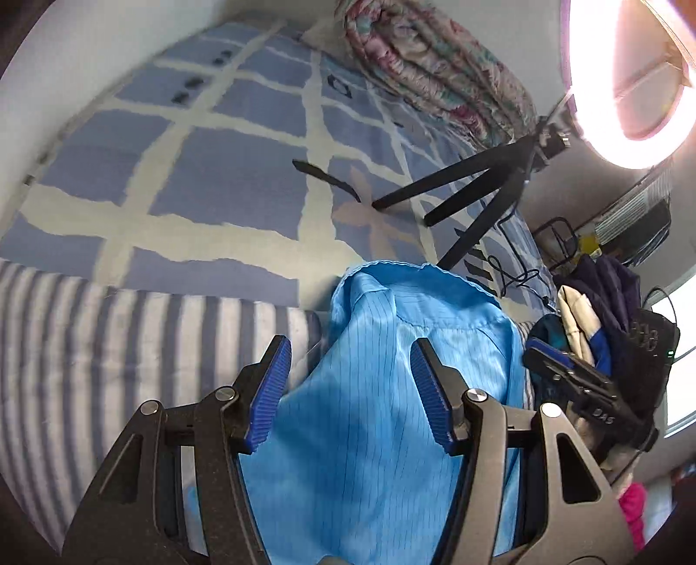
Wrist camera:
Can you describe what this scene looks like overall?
A gripper with two dark fingers is held over a bed with patterned and striped bedding. A shiny blue piece of clothing lies between the fingers, and a lit ring light on a black stand is nearby. More fabric and other equipment can be seen off to the right.
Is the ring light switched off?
No, it's glowing.
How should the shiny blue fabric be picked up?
Pinch a raised fold gently between the fingers and lift slowly so the fabric doesn't snag.
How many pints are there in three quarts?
Three quarts is six pints.
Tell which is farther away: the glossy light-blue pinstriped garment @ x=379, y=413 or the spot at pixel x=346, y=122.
The spot at pixel x=346, y=122
